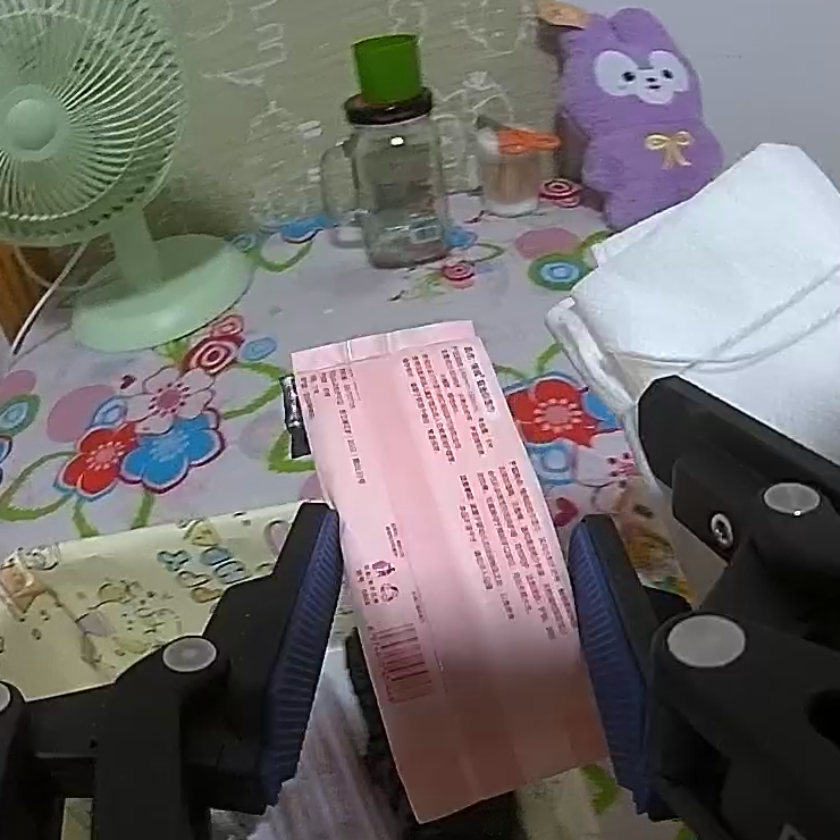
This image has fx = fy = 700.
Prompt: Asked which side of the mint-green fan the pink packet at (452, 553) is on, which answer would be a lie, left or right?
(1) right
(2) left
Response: 2

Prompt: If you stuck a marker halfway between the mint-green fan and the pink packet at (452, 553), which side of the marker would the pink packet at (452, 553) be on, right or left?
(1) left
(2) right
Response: 2

